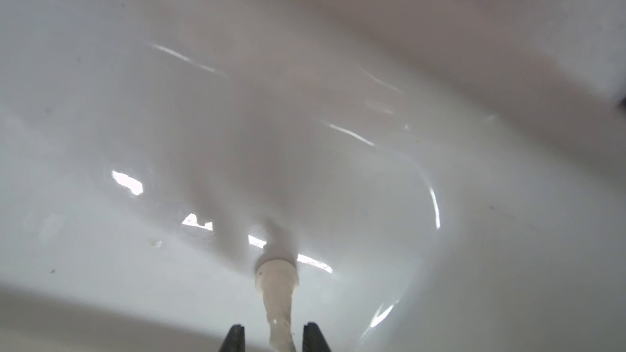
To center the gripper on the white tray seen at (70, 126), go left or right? left
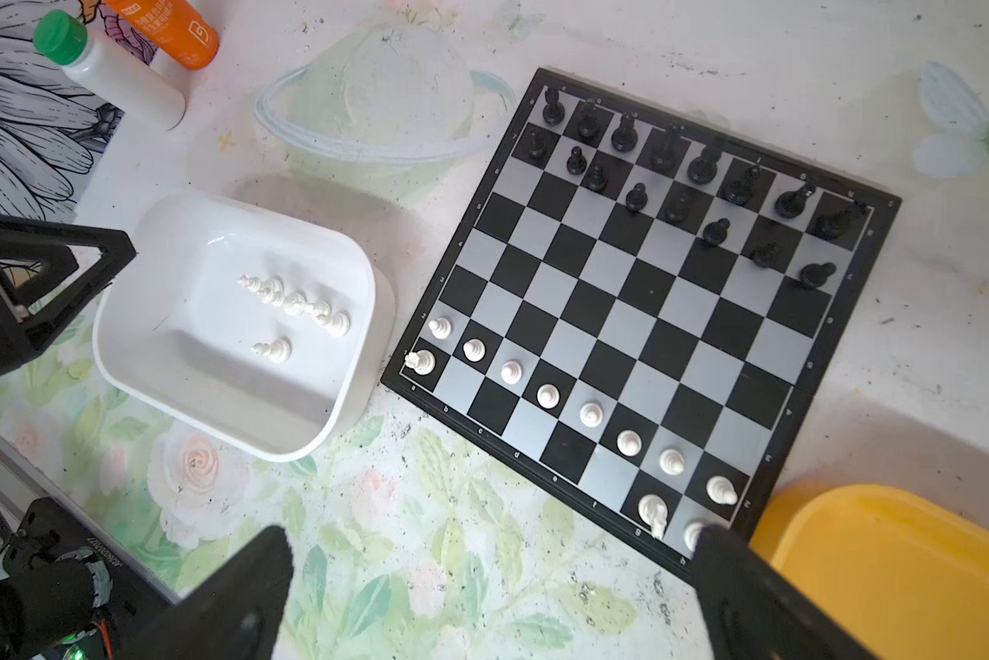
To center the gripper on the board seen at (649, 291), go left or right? right
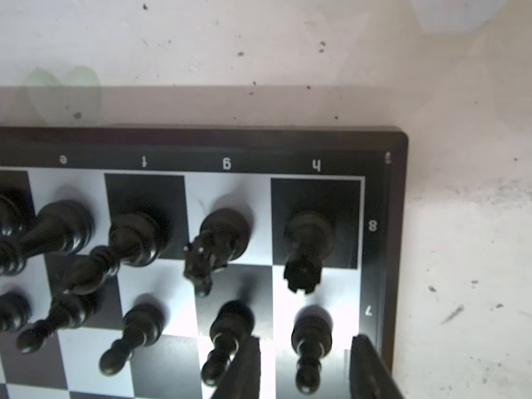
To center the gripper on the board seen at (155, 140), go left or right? left
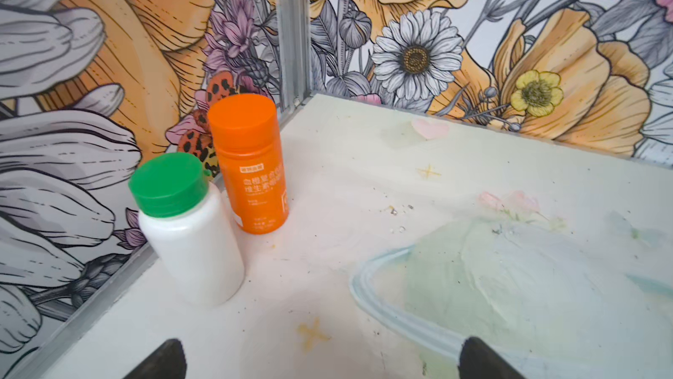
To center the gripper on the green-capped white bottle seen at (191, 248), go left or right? left
